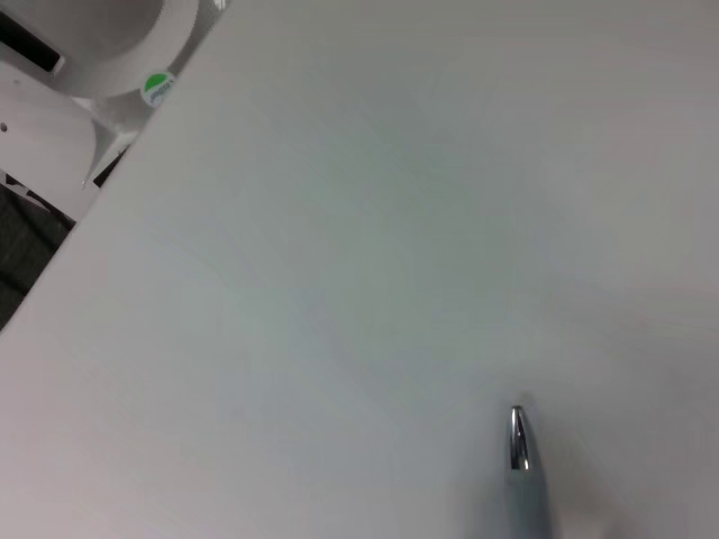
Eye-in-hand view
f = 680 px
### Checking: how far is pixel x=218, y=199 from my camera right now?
I'd say 19.9 cm.

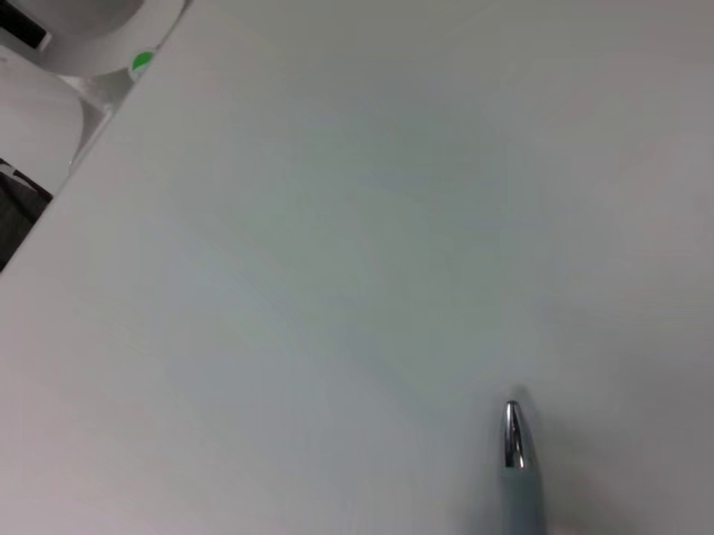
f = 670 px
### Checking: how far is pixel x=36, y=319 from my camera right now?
I'd say 18.7 cm.

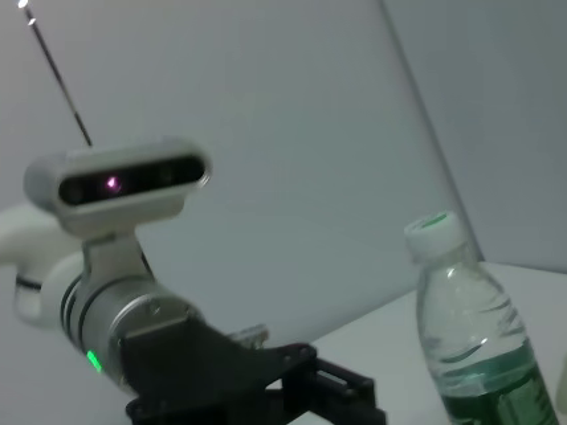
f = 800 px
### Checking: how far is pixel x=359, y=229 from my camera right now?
I'd say 90.3 cm.

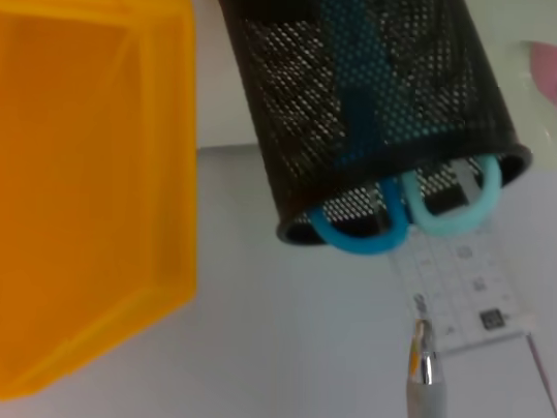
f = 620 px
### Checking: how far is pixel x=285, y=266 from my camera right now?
I'd say 39.5 cm.

